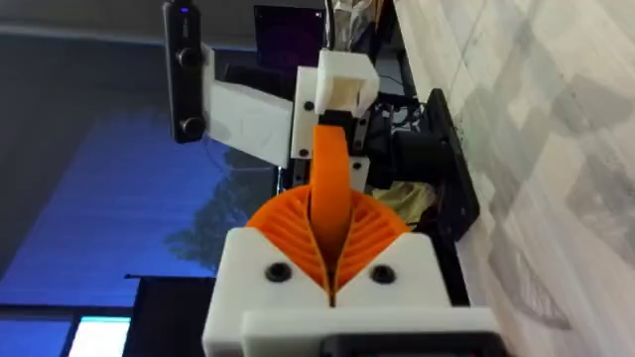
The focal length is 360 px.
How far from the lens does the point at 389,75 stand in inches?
100.47

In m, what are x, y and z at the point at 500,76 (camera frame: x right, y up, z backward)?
(0.171, 0.092, -0.347)

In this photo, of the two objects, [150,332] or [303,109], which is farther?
[150,332]

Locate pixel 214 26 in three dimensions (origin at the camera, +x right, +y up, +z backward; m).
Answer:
(-0.873, 1.201, -2.955)

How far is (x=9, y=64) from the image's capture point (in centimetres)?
277.2

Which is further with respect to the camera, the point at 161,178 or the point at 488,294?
the point at 161,178

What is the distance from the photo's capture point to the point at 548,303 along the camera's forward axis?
0.268 meters

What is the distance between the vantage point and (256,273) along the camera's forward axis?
13.8 cm

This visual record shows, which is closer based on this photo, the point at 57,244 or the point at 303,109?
the point at 303,109

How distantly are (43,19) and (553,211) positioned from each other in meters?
3.801

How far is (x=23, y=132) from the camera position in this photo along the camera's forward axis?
2500 millimetres

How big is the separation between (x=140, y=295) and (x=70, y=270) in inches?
28.31

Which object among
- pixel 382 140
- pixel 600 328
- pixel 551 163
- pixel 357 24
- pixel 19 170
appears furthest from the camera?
pixel 19 170

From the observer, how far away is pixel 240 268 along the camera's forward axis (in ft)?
0.460

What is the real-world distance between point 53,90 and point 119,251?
1.441m

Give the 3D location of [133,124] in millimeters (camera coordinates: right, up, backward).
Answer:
(-1363, 354, -2623)

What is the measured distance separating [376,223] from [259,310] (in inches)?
2.68

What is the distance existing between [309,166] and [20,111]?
10.319ft

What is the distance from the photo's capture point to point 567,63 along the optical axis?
0.860 ft

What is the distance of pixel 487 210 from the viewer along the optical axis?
358 millimetres

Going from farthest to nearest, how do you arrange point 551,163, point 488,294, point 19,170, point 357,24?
1. point 19,170
2. point 357,24
3. point 488,294
4. point 551,163

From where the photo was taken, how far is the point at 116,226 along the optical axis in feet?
7.363

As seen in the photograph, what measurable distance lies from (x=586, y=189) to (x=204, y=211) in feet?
7.645
